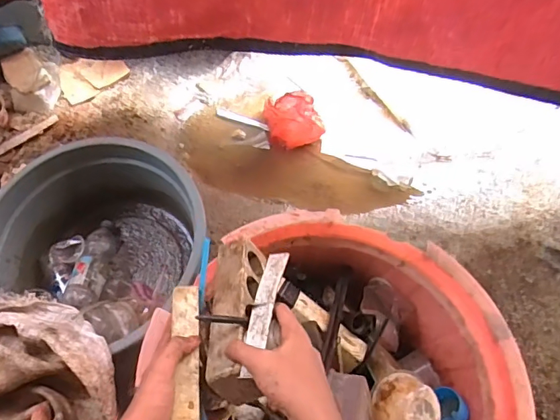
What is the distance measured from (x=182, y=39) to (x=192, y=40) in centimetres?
3.8

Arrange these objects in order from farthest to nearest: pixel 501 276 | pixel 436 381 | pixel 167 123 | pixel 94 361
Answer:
pixel 167 123, pixel 501 276, pixel 436 381, pixel 94 361

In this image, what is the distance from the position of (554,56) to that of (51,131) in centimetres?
130.5

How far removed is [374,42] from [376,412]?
0.912 meters

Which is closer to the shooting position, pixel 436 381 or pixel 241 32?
pixel 436 381

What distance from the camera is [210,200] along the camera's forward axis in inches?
46.68

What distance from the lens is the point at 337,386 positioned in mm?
676

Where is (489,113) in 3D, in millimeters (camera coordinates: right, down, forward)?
(657, -303, 1531)

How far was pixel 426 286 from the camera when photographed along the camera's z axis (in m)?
0.817

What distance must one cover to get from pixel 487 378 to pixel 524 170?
0.796 meters

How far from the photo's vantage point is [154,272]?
39.84 inches

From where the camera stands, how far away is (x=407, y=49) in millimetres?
1243

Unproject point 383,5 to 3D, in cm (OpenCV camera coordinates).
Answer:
(25.4, -50.6, 118.8)

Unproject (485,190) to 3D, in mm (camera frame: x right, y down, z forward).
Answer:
(558, -54, 1325)

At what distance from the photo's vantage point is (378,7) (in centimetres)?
119.2

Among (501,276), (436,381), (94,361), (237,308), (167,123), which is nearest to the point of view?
(237,308)

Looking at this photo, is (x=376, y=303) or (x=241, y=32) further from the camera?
(x=241, y=32)

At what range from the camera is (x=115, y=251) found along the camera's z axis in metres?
1.049

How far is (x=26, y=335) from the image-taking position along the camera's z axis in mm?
701

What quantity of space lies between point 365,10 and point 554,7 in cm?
41.5

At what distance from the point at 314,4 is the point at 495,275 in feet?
2.606

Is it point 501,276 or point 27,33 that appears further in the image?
point 27,33

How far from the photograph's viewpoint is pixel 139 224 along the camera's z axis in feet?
3.554
